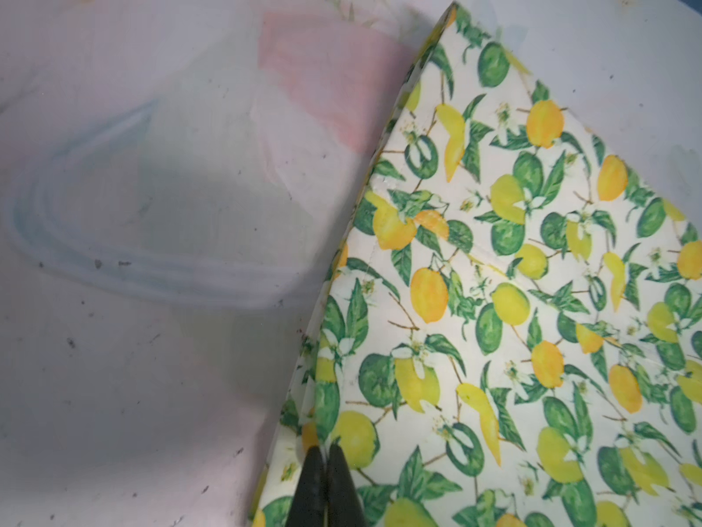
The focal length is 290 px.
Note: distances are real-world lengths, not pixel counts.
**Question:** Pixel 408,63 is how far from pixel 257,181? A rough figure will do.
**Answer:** around 114 mm

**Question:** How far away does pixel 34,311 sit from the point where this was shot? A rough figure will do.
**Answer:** around 97 mm

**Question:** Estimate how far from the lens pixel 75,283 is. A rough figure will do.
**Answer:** around 103 mm

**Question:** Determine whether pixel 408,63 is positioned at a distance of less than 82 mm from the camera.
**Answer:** no

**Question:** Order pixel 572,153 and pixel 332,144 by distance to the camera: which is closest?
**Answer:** pixel 332,144

